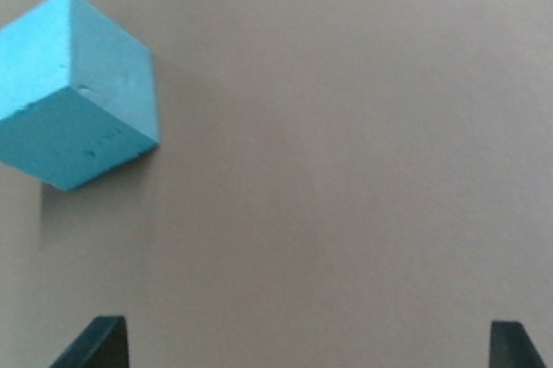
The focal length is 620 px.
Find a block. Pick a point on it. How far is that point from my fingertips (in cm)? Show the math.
Where the fingertips would meet: at (314, 333), depth ≈ 16.4 cm
Block: at (59, 84), depth ≈ 25.1 cm
Forward = object depth − fingertip depth = 25.1 − 16.4 = 8.7 cm
Right of the fingertips ≈ -11.1 cm
Down from the fingertips ≈ -7.0 cm
Distance = √(forward² + right² + down²) = √(8.7² + (-11.1)² + (-7.0)²) = 15.7 cm
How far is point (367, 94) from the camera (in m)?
0.261
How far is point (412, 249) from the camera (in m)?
0.221
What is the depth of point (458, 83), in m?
0.246
